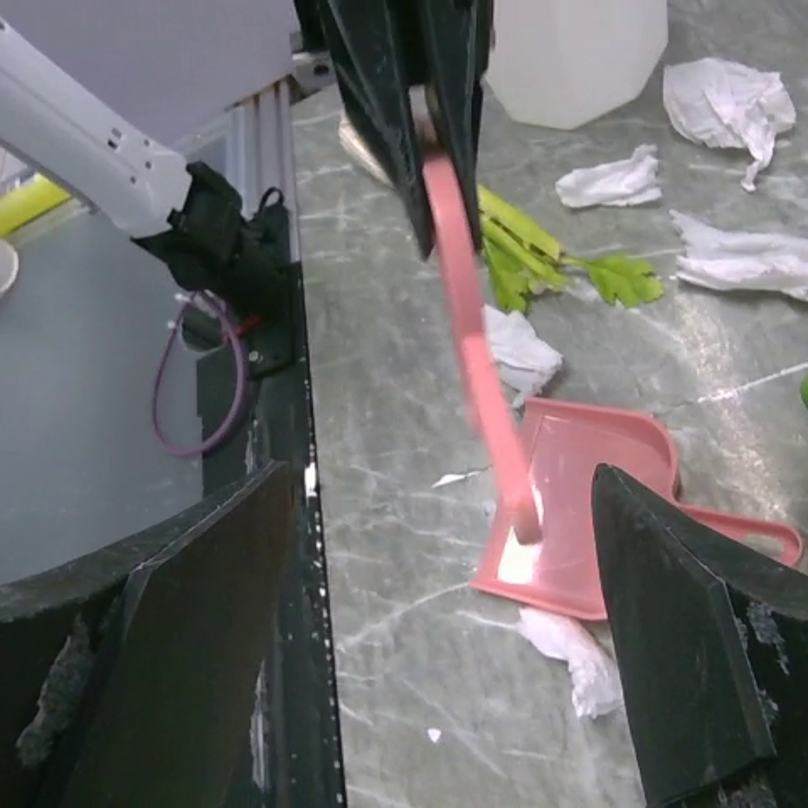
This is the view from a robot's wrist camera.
If this photo were rotated 90 degrees clockwise, would the dustpan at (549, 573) end up nearer the bottom or top?
Answer: Bottom
Does the left side of the frame lie nearer to the dustpan than the right side does?
Answer: No
